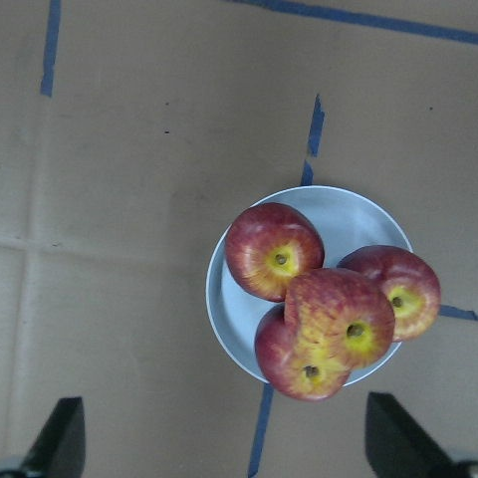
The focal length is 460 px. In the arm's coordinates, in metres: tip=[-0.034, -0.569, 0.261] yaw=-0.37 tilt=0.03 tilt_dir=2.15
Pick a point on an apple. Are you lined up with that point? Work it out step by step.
Apple: pixel (273, 244)
Spot straight below the gripper: (210, 285)
Error right in the picture ≈ 0.046 m
Error up in the picture ≈ 0.040 m
Picture right, in the arm's axes = (cos(yaw), sin(yaw)) = (cos(-0.37), sin(-0.37)) = (0.932, -0.362)
Picture up, in the arm's axes = (-sin(yaw), cos(yaw)) = (0.362, 0.932)
Move = error right × picture right + error up × picture up = 0.046 × (0.932, -0.362) + 0.040 × (0.362, 0.932) = (0.057, 0.021) m
Target = tip + move = (-0.034, -0.569) + (0.057, 0.021) = (0.023, -0.548) m
Distance to move = √(0.057² + 0.021²) = 0.061 m
Lined up (within 0.02 m)? 0.061 ≥ 0.02, so no
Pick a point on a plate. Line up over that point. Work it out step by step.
Plate: pixel (351, 223)
Spot straight below the gripper: (210, 285)
Error right in the picture ≈ 0.123 m
Error up in the picture ≈ 0.052 m
Picture right, in the arm's axes = (cos(yaw), sin(yaw)) = (cos(-0.37), sin(-0.37)) = (0.932, -0.362)
Picture up, in the arm's axes = (-sin(yaw), cos(yaw)) = (0.362, 0.932)
Move = error right × picture right + error up × picture up = 0.123 × (0.932, -0.362) + 0.052 × (0.362, 0.932) = (0.133, 0.004) m
Target = tip + move = (-0.034, -0.569) + (0.133, 0.004) = (0.099, -0.565) m
Distance to move = √(0.133² + 0.004²) = 0.133 m
Lined up already (within 0.02 m)? 0.133 ≥ 0.02, so no
